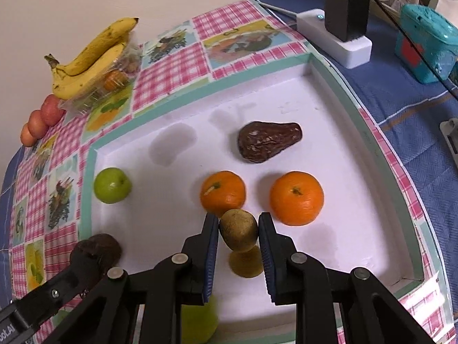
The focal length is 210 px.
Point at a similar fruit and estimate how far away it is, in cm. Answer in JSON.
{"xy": [296, 196], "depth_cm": 13.1}
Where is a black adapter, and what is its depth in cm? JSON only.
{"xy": [346, 6], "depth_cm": 14.9}
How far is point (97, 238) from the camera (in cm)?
16.4
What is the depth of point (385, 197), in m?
0.133
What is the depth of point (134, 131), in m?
0.230
